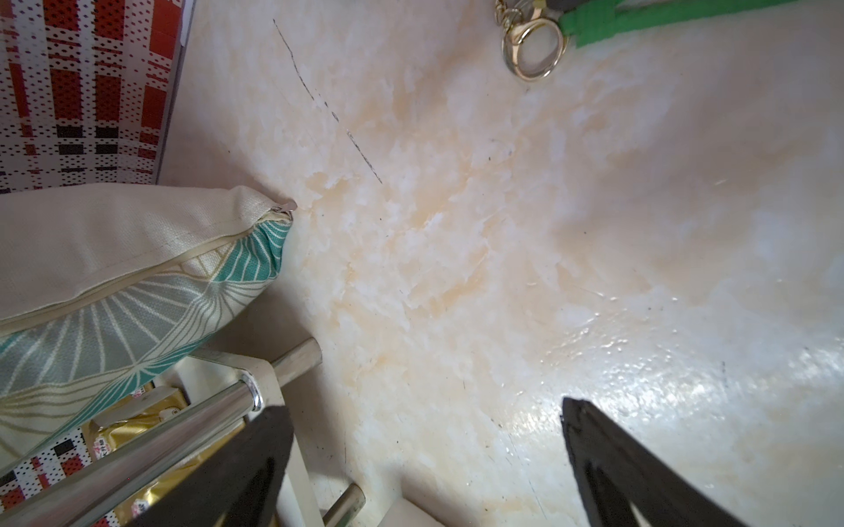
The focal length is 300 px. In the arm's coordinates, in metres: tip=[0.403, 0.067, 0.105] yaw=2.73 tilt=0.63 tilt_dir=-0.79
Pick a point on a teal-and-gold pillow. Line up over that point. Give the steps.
Teal-and-gold pillow: pixel (114, 273)
Spot straight below the gripper: (518, 317)
Error right in the picture ≈ -0.227 m
Error up in the picture ≈ 0.015 m
Picture right, in the arm's axes = (cos(yaw), sin(yaw)) = (cos(2.73), sin(2.73)) = (-0.916, 0.400)
Picture up, in the arm's axes = (-sin(yaw), cos(yaw)) = (-0.400, -0.916)
Move = error right · picture right + error up · picture up = -0.227 · (-0.916, 0.400) + 0.015 · (-0.400, -0.916) = (0.202, -0.105) m
New position = tip + move = (0.403, 0.067) + (0.202, -0.105) = (0.605, -0.038) m
Distance to move = √(0.202² + (-0.105)²) = 0.228 m
Lined up already (within 0.02 m)? 0.228 ≥ 0.02, so no
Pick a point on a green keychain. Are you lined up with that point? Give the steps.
Green keychain: pixel (533, 50)
Spot straight below the gripper: (518, 317)
Error right in the picture ≈ -0.002 m
Error up in the picture ≈ 0.126 m
Picture right, in the arm's axes = (cos(yaw), sin(yaw)) = (cos(2.73), sin(2.73)) = (-0.916, 0.400)
Picture up, in the arm's axes = (-sin(yaw), cos(yaw)) = (-0.400, -0.916)
Move = error right · picture right + error up · picture up = -0.002 · (-0.916, 0.400) + 0.126 · (-0.400, -0.916) = (-0.049, -0.116) m
New position = tip + move = (0.403, 0.067) + (-0.049, -0.116) = (0.354, -0.049) m
Distance to move = √((-0.049)² + (-0.116)²) = 0.126 m
Lined up (within 0.02 m)? 0.126 ≥ 0.02, so no
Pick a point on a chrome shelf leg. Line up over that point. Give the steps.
Chrome shelf leg: pixel (160, 447)
Spot straight below the gripper: (518, 317)
Error right in the picture ≈ -0.196 m
Error up in the picture ≈ -0.092 m
Picture right, in the arm's axes = (cos(yaw), sin(yaw)) = (cos(2.73), sin(2.73)) = (-0.916, 0.400)
Picture up, in the arm's axes = (-sin(yaw), cos(yaw)) = (-0.400, -0.916)
Move = error right · picture right + error up · picture up = -0.196 · (-0.916, 0.400) + (-0.092) · (-0.400, -0.916) = (0.216, 0.006) m
New position = tip + move = (0.403, 0.067) + (0.216, 0.006) = (0.619, 0.073) m
Distance to move = √(0.216² + 0.006²) = 0.216 m
Lined up already (within 0.02 m)? 0.216 ≥ 0.02, so no
